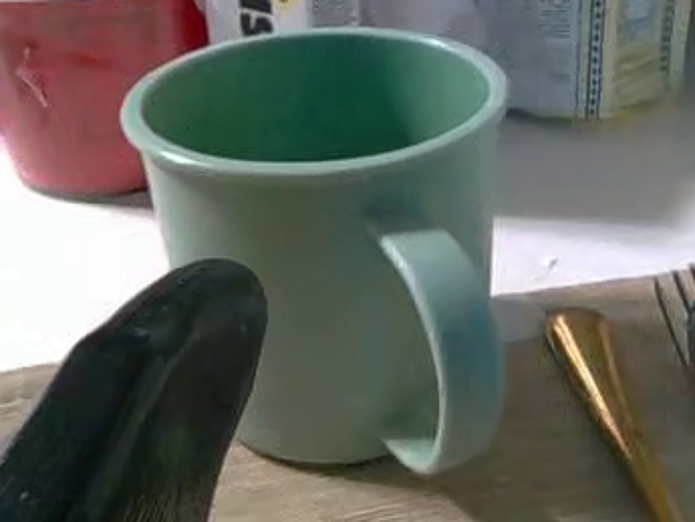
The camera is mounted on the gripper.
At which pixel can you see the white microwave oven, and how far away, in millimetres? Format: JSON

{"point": null, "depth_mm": null}

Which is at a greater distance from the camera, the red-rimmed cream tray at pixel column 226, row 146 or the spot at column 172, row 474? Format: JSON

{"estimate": null}

